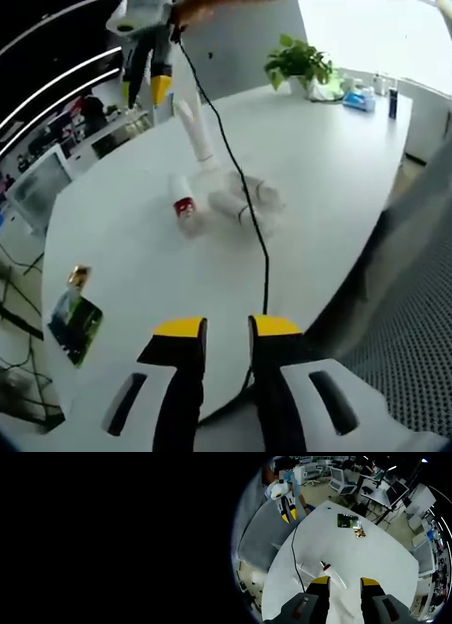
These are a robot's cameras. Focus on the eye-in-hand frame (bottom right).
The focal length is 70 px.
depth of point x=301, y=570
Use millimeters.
268mm
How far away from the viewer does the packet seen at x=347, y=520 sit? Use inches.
17.2in
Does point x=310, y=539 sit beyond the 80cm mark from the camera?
No
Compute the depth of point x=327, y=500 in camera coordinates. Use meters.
0.485m
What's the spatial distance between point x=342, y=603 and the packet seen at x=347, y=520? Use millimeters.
451mm
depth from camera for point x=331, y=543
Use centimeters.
35.6cm
